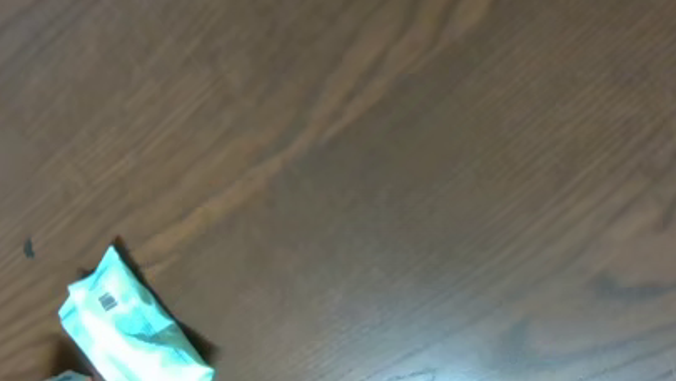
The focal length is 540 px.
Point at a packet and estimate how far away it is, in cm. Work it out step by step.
Location: (132, 341)
Opposite edges: (99, 370), (167, 316)
Span in the image = sqrt((167 - 99)^2 + (370 - 316)^2) = 87 px
Real span ≈ 7.0 cm
Depth = focal length * real span / span in the image = 540 * 7.0 / 87 = 43.4 cm
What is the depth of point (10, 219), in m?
0.45
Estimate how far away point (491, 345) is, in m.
0.38
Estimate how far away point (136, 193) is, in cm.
42.0
